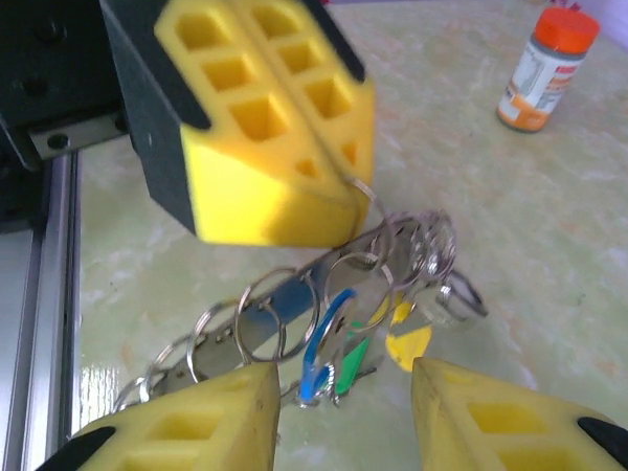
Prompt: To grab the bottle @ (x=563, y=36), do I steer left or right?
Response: Right

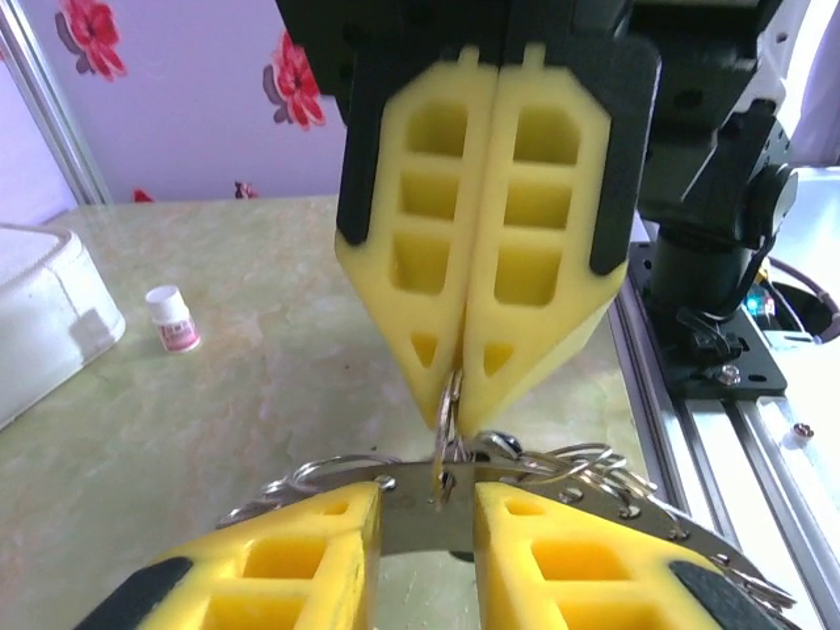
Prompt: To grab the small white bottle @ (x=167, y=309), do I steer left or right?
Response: Left

